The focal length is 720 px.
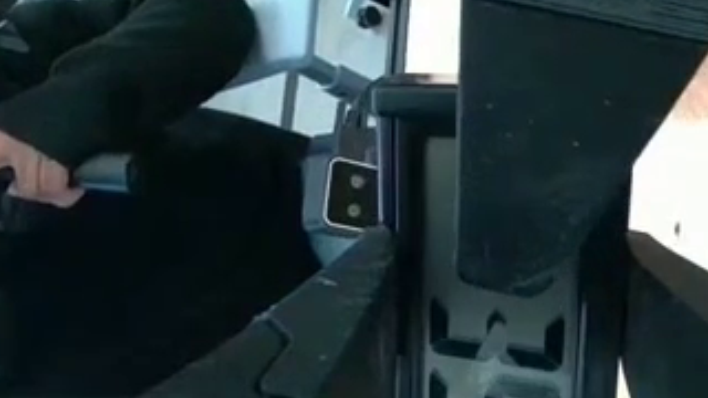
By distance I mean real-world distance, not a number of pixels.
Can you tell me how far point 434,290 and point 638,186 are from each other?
0.261 meters

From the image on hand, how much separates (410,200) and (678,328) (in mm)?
40

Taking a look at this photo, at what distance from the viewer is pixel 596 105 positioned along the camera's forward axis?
7.6 cm

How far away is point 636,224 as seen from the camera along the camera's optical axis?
33.2 cm

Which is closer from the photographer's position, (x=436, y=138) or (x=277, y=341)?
(x=277, y=341)

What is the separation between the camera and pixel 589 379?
4.00 inches

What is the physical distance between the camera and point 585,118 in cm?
7.7

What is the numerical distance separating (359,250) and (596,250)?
3.2 cm

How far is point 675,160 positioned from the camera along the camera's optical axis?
319 mm

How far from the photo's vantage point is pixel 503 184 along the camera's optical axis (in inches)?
3.27

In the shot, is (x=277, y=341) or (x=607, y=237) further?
(x=607, y=237)

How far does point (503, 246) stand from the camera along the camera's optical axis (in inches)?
3.47

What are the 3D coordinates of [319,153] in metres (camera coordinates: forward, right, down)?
(0.466, -0.021, -0.030)

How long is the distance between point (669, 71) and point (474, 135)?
0.022 m

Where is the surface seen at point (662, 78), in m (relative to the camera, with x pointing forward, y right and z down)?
(0.073, 0.033, -0.013)

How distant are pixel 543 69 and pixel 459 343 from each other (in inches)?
1.82

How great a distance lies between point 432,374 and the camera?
0.107 meters

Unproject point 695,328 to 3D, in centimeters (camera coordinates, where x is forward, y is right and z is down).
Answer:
(7.5, 3.7, 1.4)

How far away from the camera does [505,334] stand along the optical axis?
0.103 m

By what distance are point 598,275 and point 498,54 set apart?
39 mm
